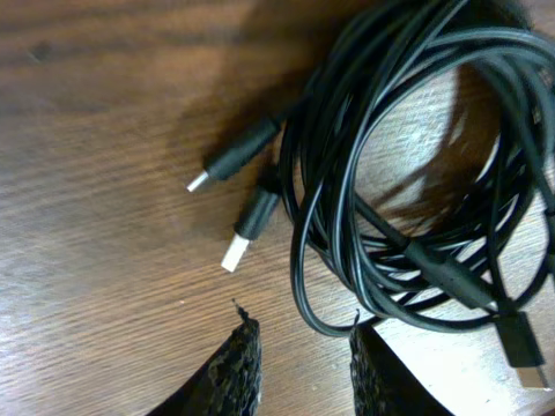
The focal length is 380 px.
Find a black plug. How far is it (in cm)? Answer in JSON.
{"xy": [224, 163], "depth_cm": 10.2}
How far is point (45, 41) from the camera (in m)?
0.078
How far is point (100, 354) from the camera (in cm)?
12.1
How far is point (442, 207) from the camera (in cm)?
14.3
